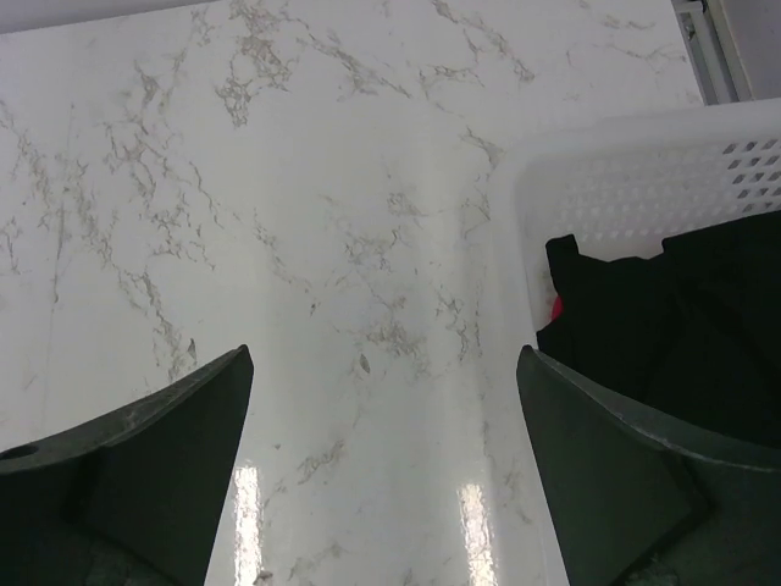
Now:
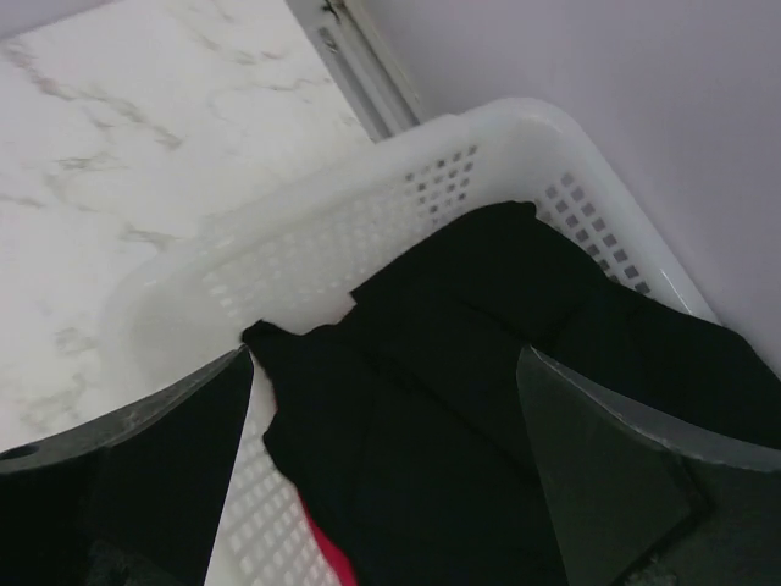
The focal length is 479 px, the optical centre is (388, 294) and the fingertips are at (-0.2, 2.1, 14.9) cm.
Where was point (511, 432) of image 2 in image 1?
out of view
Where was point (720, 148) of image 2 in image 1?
out of view
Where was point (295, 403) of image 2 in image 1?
[578, 317]
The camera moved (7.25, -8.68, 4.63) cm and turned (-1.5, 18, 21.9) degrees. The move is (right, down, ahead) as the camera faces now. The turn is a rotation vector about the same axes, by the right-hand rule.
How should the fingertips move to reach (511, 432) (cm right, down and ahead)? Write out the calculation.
In image 1: out of view, so can't triangulate
Depth by eye ≈ 24.9 cm
Right of the camera = (x - centre x) * depth / focal length = (511 - 388) * 24.9 / 479 = 6.4 cm
Down from the camera = (y - centre y) * depth / focal length = (432 - 294) * 24.9 / 479 = 7.2 cm
From the fingertips = (right, down, depth) - fingertips = (6.4, 7.2, 24.9) - (-0.2, 2.1, 14.9) = (6.6, 5.1, 10.0) cm
Between the fingers? no
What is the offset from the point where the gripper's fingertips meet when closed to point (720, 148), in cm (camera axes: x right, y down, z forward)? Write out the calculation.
In image 1: out of view, so can't triangulate
Depth by eye ≈ 21.1 cm
Right of the camera ≈ 14.9 cm
Down from the camera ≈ -6.5 cm
From the fingertips = (right, down, depth) - fingertips = (14.9, -6.5, 21.1) - (-0.2, 2.1, 14.9) = (15.1, -8.6, 6.2) cm
Between the fingers? no
